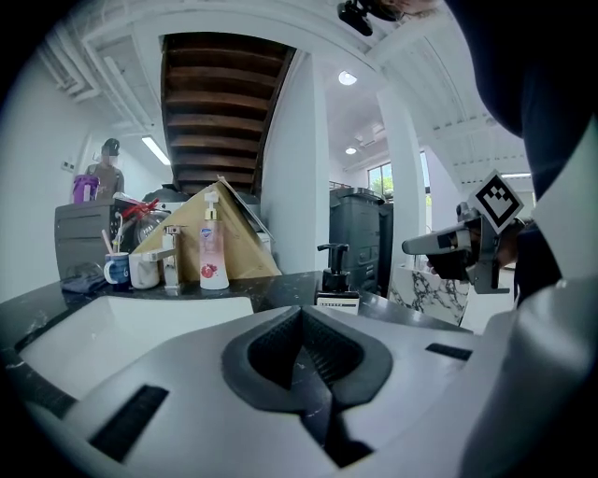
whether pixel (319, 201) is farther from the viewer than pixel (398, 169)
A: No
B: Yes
A
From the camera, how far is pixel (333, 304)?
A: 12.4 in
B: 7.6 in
B
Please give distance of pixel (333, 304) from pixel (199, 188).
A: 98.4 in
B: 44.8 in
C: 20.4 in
A
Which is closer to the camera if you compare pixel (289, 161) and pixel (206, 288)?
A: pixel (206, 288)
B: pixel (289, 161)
A
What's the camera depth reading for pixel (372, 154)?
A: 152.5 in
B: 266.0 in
A
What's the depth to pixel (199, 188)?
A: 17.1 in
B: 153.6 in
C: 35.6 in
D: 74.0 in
D
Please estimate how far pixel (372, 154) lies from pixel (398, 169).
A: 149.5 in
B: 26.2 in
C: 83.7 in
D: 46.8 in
A
